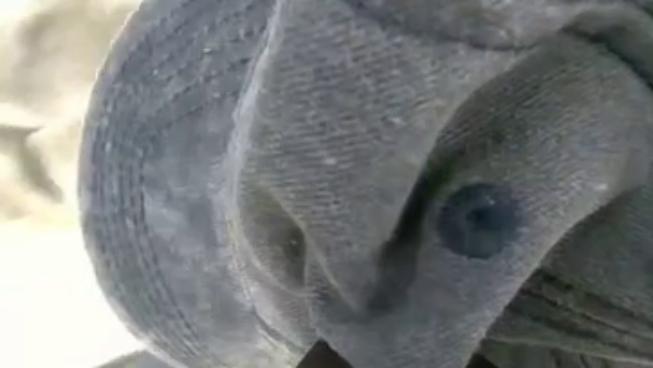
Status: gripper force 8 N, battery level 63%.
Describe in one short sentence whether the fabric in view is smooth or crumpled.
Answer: The fabric is crumpled, with deep folds in it.
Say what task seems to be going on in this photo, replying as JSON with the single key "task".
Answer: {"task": "handling a cap"}
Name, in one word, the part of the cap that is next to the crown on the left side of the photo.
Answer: Brim
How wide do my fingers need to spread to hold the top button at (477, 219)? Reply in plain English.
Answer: About 11mm, judging by the image.
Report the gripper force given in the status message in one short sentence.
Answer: The gripper force is 8 N.
